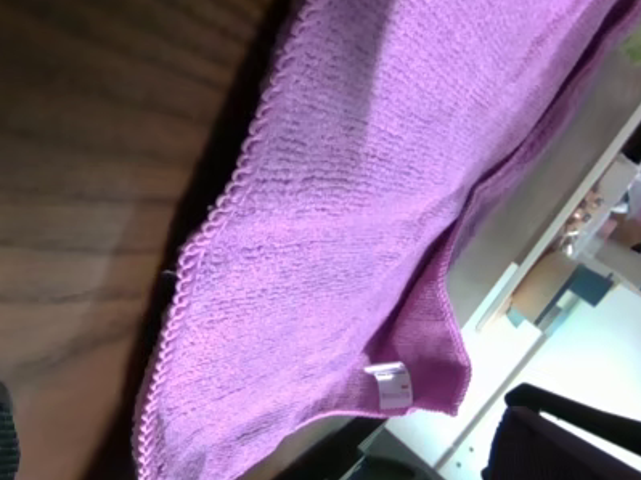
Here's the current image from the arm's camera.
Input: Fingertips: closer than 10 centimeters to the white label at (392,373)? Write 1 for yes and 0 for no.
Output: 0
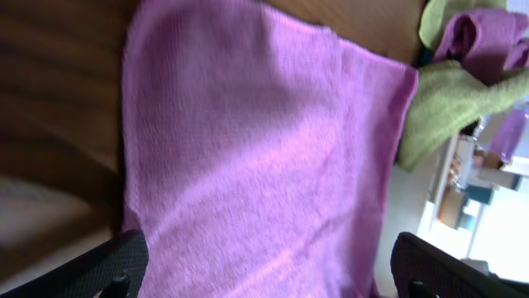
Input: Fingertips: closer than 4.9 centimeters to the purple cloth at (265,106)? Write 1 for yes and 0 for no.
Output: 0
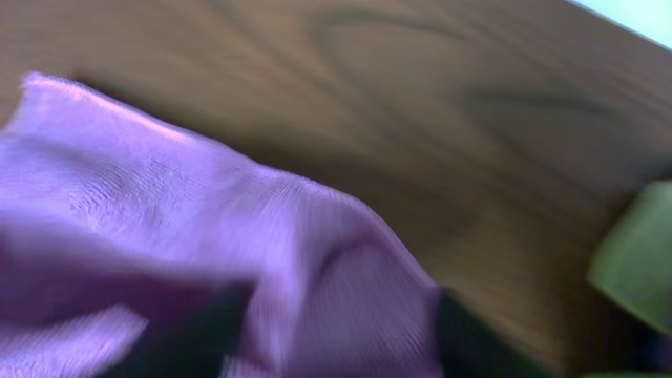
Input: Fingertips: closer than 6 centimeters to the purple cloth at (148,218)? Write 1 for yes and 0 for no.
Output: 0
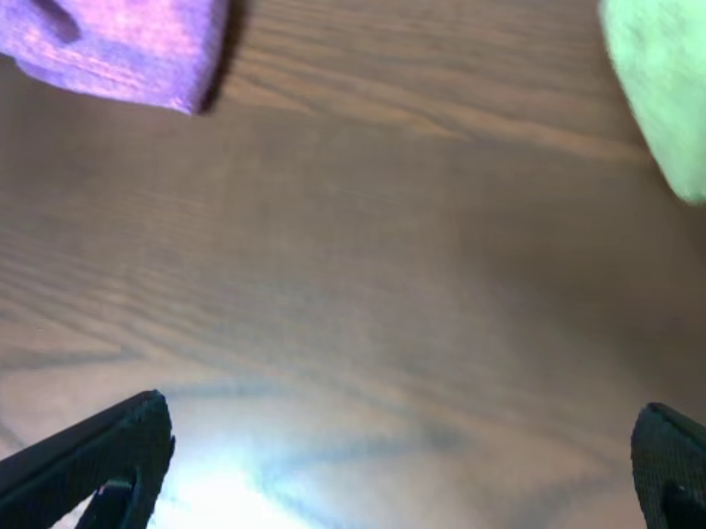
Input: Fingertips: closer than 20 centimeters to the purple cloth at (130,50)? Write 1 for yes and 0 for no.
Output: 0
